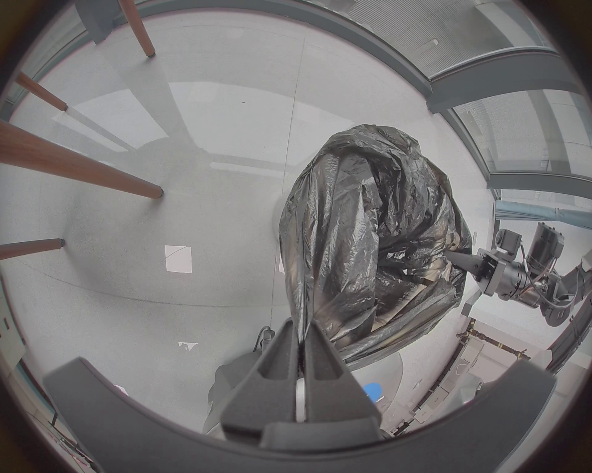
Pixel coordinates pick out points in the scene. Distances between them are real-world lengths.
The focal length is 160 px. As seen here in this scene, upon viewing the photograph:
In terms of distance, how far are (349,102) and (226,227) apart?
18.64 inches

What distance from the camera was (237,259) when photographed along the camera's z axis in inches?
13.34

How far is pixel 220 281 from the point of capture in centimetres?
33.3

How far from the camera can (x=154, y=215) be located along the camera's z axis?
0.27 m

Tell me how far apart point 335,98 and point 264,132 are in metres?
0.23

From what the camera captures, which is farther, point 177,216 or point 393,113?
point 393,113

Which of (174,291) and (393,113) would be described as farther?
(393,113)

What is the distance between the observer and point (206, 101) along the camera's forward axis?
10.11 inches

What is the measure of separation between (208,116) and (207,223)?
23.2cm

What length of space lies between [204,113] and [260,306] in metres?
0.46

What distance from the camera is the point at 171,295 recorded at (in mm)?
300

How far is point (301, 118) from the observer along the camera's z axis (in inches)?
13.04

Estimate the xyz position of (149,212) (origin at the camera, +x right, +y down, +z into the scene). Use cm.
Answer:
(-30.5, -5.0, 26.0)

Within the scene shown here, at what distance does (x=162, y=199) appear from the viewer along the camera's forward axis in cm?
26.6

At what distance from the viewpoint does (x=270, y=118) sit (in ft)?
1.02

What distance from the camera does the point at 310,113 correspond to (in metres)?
0.34

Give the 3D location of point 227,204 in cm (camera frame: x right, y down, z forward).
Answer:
(-14.2, -6.5, 31.4)

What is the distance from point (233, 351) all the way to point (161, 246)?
1.081 feet

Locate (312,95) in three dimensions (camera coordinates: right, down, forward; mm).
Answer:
(42, -364, 329)

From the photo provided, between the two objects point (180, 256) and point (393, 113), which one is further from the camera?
point (393, 113)

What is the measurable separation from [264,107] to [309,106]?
11.4 centimetres
